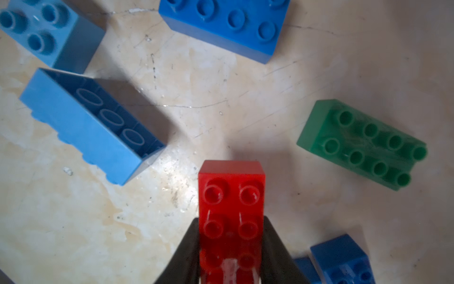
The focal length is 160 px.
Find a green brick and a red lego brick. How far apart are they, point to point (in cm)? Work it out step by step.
Green brick: pixel (342, 135), depth ≈ 9.2 cm
Red lego brick: pixel (230, 180), depth ≈ 7.6 cm
Gap across the image ≈ 6.8 cm
Depth gap = 9.2 − 7.6 = 1.6 cm
Total distance = √(gap across the image² + depth gap²) = √(6.8² + 1.6²) = 7.0 cm
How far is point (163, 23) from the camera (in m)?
0.100
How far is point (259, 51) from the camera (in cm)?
8.7
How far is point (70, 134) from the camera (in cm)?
8.1
